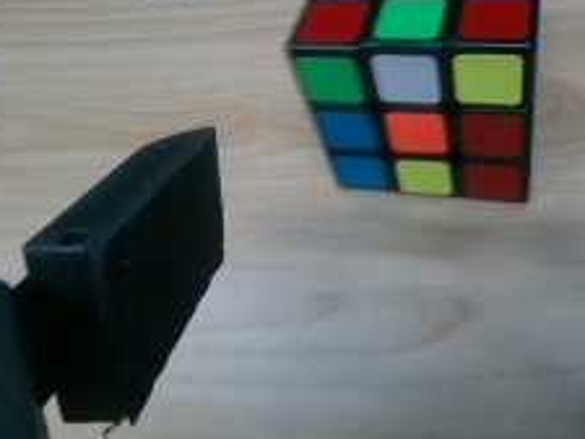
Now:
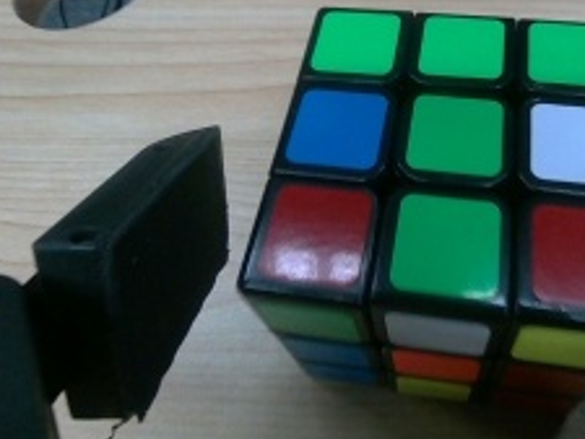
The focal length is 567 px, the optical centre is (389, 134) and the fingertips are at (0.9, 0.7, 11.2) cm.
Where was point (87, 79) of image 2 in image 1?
[188, 25]
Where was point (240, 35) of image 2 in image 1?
out of view
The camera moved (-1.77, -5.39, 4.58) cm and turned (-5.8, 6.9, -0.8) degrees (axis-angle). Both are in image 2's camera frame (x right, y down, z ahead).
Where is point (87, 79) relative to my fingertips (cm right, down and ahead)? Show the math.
In image 1: (188, 25)
Lens distortion: small
With the camera's turn undone = (188, 25) rotated by (5.8, -6.9, 0.8) degrees = (103, -47)
Parallax in y = -47 − 79 = -126 px
Pixels from centre = -47 − 134 = -181 px
Depth = (focal length × move down − pixels from centre × move ahead) ÷ parallax = (567 × (-5.39) − (-181) × 4.58) ÷ (-126) = (-3056.13 − (-828.98)) ÷ (-126) = -2227.15 ÷ (-126) = 17.7 cm
Right of the camera = (x − centre x) × depth ÷ focal length = (87 − 389) × 17.7 ÷ 567 = -9.4 cm
Down from the camera = (y − centre y) × depth ÷ focal length = (79 − 134) × 17.7 ÷ 567 = -1.7 cm
From the fingertips = (right, down, depth) − fingertips = (-9.4, -1.7, 17.7) − (0.9, 0.7, 11.2) = (-10.3, -2.4, 6.5) cm
Between the fingers? no
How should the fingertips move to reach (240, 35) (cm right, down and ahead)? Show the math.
In image 1: out of view, so can't triangulate
Depth by eye ≈ 18.4 cm
Right of the camera = (x − centre x) × depth ÷ focal length = (240 − 389) × 18.4 ÷ 567 = -4.8 cm
Down from the camera = (y − centre y) × depth ÷ focal length = (35 − 134) × 18.4 ÷ 567 = -3.2 cm
From the fingertips = (right, down, depth) − fingertips = (-4.8, -3.2, 18.4) − (0.9, 0.7, 11.2) = (-5.7, -3.9, 7.2) cm
Between the fingers? no
